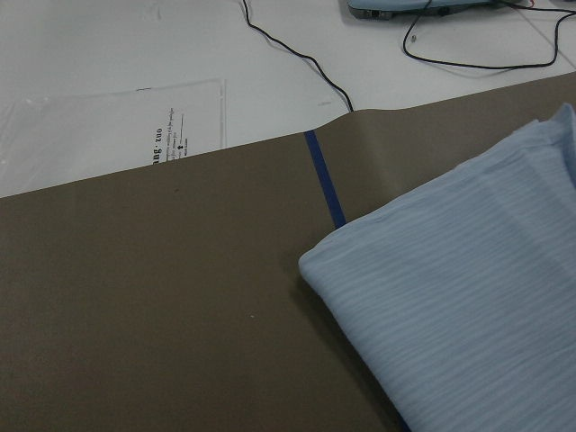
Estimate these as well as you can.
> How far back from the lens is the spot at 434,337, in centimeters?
29 cm.
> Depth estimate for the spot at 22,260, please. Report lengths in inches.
14 in.
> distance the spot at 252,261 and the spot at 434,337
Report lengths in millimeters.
146 mm.
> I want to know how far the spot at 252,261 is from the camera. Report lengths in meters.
0.34 m.
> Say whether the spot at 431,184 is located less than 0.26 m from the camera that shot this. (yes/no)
No.
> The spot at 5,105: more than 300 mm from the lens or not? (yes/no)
Yes.
